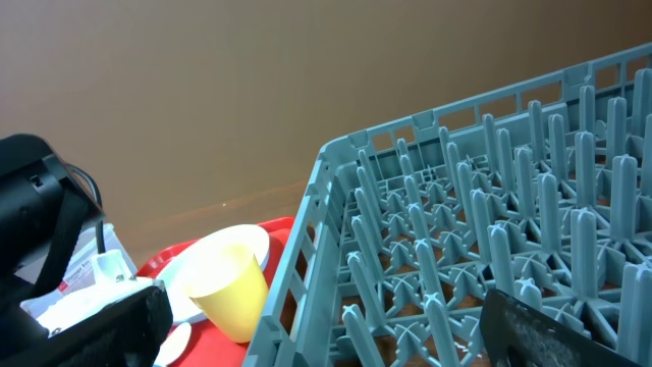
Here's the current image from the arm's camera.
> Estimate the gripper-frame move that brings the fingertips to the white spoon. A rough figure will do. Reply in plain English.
165 mm left, 243 mm down and 179 mm forward in the gripper frame.
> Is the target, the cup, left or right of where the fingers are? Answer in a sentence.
I'm going with left.
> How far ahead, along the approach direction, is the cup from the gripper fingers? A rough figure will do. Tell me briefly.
About 157 mm.
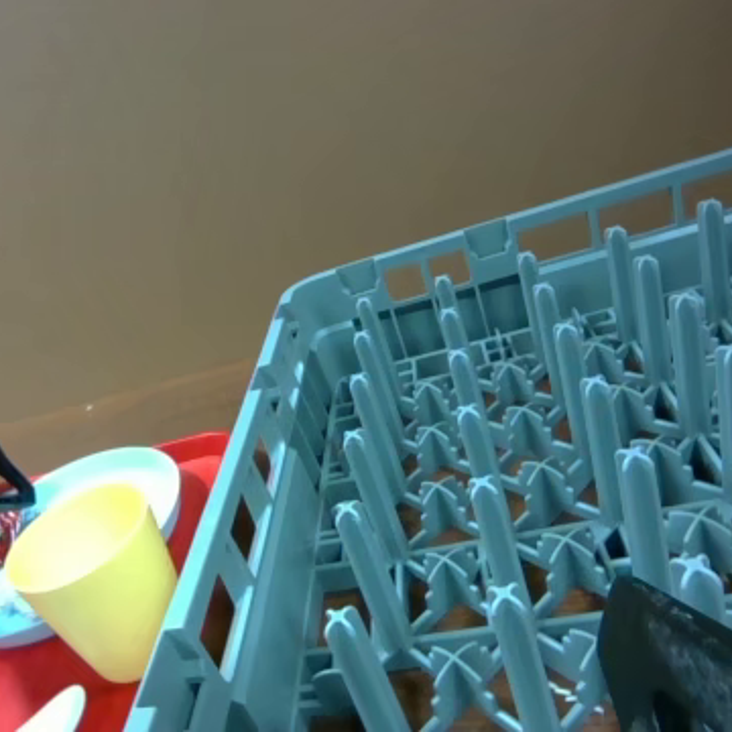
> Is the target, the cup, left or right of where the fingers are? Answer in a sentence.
I'm going with left.
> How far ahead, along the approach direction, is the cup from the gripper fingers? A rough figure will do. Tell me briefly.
About 157 mm.
